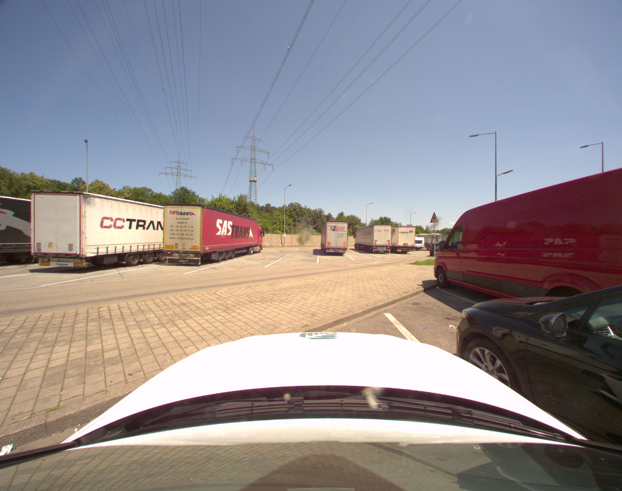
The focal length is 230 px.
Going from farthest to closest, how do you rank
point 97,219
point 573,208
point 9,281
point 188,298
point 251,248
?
point 251,248
point 97,219
point 9,281
point 188,298
point 573,208

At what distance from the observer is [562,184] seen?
12.8ft

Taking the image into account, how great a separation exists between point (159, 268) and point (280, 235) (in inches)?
1371

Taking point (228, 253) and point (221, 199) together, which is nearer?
point (228, 253)

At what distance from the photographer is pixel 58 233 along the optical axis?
11453 mm

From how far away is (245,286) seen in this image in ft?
24.2

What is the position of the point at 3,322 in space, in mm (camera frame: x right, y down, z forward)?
(-5487, 1366, 4096)

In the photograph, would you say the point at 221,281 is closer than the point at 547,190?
No

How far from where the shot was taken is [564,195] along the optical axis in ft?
12.5

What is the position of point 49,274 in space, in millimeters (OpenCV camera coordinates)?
(-13008, 1468, 11366)

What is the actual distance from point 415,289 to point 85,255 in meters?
15.3

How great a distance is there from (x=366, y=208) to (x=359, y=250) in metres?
32.9

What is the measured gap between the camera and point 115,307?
503cm

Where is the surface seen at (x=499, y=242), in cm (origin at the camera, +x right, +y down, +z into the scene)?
(414, -4, 524)

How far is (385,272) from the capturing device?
11.1 metres

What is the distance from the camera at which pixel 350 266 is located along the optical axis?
15.5 metres

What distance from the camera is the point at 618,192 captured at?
10.1ft

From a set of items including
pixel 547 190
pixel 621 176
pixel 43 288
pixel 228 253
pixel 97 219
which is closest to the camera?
pixel 621 176

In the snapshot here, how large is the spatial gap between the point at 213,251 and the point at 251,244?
9242 mm

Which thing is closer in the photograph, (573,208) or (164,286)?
(573,208)

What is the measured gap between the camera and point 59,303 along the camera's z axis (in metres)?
6.01

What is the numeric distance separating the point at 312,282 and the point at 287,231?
45233 millimetres

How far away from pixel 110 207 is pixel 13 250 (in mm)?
6846
